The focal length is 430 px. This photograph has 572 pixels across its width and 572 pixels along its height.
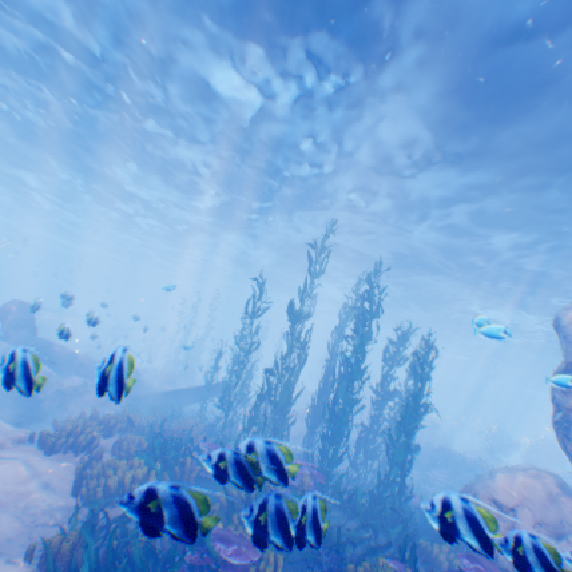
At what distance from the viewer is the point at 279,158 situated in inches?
754

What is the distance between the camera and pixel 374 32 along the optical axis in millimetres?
10890

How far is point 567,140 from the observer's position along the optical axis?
12211 millimetres

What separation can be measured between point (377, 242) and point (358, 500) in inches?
697

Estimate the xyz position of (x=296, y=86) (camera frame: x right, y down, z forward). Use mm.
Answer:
(380, -6634, 14009)

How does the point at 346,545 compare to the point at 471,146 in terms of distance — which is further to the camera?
the point at 471,146

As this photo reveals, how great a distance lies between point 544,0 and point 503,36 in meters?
1.18

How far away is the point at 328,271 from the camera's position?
116 ft

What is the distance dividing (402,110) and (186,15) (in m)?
7.09

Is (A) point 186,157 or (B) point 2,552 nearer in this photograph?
(B) point 2,552

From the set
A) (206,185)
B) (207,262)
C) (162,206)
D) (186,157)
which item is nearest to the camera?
(186,157)

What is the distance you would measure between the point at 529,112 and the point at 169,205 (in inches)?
976

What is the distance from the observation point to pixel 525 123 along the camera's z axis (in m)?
12.1

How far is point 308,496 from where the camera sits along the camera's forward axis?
170 inches

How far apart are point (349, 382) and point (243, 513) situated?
8.65m

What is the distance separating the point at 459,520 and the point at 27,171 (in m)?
38.9

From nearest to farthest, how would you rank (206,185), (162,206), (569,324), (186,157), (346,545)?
1. (346,545)
2. (569,324)
3. (186,157)
4. (206,185)
5. (162,206)

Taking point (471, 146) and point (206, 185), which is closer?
point (471, 146)

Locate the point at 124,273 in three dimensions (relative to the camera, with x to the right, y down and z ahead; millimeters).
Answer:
(-28487, -2442, 79139)

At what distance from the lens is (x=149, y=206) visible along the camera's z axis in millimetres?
33115

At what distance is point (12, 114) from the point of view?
79.2 feet

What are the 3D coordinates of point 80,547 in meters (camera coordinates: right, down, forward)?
(-3.36, 4.32, 7.49)

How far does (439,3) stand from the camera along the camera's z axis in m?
9.49
